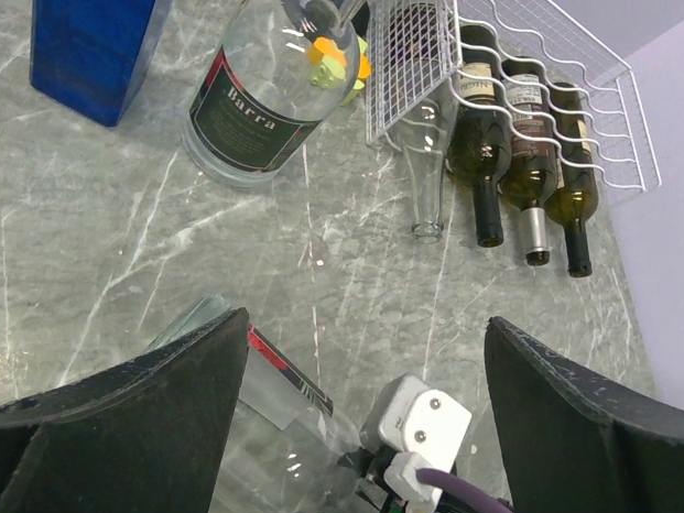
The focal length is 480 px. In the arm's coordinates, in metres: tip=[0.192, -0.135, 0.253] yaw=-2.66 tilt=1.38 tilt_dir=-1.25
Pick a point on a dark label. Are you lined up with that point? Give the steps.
Dark label: at (245, 132)
Spot straight below the gripper: (158, 409)
Gap right in the image ≈ 0.002 m
Gap up in the image ≈ 0.184 m
Image right, in the arm's axes = (cos(yaw), sin(yaw)) = (cos(-2.66), sin(-2.66)) = (-0.886, -0.463)
Image up, in the arm's axes = (-sin(yaw), cos(yaw)) = (0.463, -0.886)
Move = gap right × image right + gap up × image up = 0.002 × (-0.886, -0.463) + 0.184 × (0.463, -0.886) = (0.083, -0.164) m
Target = tip + move = (0.192, -0.135) + (0.083, -0.164) = (0.275, -0.299) m
Distance to move = √(0.083² + (-0.164)²) = 0.184 m
Lined up (within 0.02 m)? 0.184 ≥ 0.02, so no
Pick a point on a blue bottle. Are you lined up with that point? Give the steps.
Blue bottle: at (96, 35)
Spot straight below the gripper: (158, 409)
Gap right in the image ≈ -0.101 m
Gap up in the image ≈ 0.205 m
Image right, in the arm's axes = (cos(yaw), sin(yaw)) = (cos(-2.66), sin(-2.66)) = (-0.886, -0.463)
Image up, in the arm's axes = (-sin(yaw), cos(yaw)) = (0.463, -0.886)
Move = gap right × image right + gap up × image up = -0.101 × (-0.886, -0.463) + 0.205 × (0.463, -0.886) = (0.184, -0.135) m
Target = tip + move = (0.192, -0.135) + (0.184, -0.135) = (0.376, -0.270) m
Distance to move = √(0.184² + (-0.135)²) = 0.228 m
Lined up (within 0.02 m)? 0.228 ≥ 0.02, so no
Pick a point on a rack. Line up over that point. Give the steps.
Rack: at (414, 24)
Spot straight below the gripper: (158, 409)
Gap right in the image ≈ 0.148 m
Gap up in the image ≈ 0.390 m
Image right, in the arm's axes = (cos(yaw), sin(yaw)) = (cos(-2.66), sin(-2.66)) = (-0.886, -0.463)
Image up, in the arm's axes = (-sin(yaw), cos(yaw)) = (0.463, -0.886)
Move = gap right × image right + gap up × image up = 0.148 × (-0.886, -0.463) + 0.390 × (0.463, -0.886) = (0.049, -0.414) m
Target = tip + move = (0.192, -0.135) + (0.049, -0.414) = (0.241, -0.549) m
Distance to move = √(0.049² + (-0.414)²) = 0.417 m
Lined up to begin with (within 0.02 m)? 0.417 ≥ 0.02, so no
